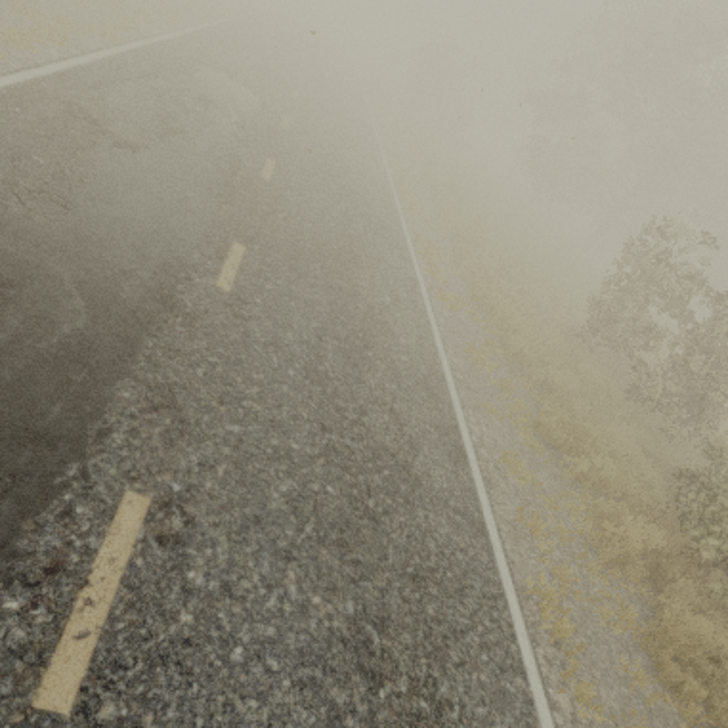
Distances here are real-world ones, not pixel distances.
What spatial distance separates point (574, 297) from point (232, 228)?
15516 millimetres

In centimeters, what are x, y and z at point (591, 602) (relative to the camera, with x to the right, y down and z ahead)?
(268, 280, 694)

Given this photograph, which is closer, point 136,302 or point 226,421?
point 226,421

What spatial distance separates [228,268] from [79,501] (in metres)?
4.31

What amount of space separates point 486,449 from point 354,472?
3.12 metres

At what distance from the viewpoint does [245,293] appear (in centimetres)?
762

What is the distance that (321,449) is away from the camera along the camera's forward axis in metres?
5.98

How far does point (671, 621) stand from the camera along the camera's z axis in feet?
22.6

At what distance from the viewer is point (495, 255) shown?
18.2m

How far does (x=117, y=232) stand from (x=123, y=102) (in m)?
4.88

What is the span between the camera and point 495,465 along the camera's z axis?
8.32 meters

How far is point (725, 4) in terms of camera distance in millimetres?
27786

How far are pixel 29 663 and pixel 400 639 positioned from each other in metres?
2.49

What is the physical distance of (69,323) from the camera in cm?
545

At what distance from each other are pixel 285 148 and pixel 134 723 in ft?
42.9

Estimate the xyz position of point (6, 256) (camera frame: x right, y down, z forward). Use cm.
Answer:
(-313, -95, 574)

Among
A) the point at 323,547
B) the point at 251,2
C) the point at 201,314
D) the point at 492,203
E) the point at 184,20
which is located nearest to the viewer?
the point at 323,547

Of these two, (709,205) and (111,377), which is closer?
(111,377)

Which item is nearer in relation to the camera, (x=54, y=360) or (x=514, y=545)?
(x=54, y=360)

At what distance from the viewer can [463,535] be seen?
20.6 ft

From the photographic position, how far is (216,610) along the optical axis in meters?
4.01

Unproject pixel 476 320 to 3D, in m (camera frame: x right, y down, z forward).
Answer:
(2.50, -0.96, 13.19)

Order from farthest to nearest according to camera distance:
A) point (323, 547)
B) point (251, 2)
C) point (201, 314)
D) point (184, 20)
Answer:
point (251, 2), point (184, 20), point (201, 314), point (323, 547)
